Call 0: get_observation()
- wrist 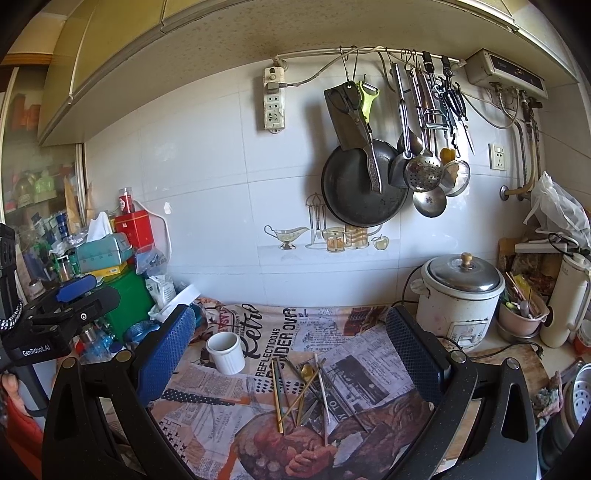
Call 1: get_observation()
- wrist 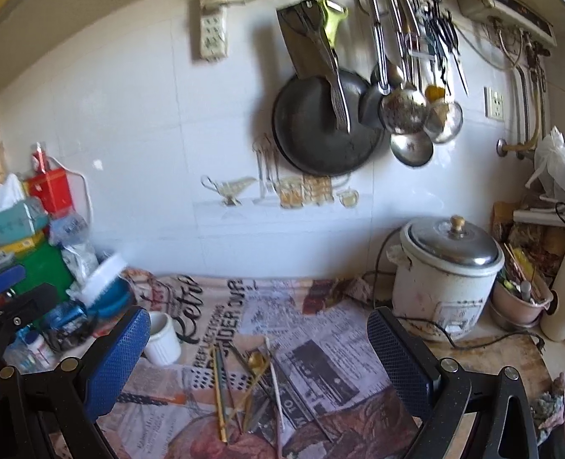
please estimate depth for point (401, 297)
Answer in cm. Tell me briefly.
Maybe 52 cm.
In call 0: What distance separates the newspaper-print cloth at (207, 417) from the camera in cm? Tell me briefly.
Depth: 38 cm.
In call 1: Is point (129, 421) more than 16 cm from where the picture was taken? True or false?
true
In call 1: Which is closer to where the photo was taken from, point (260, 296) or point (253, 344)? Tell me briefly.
That would be point (253, 344).
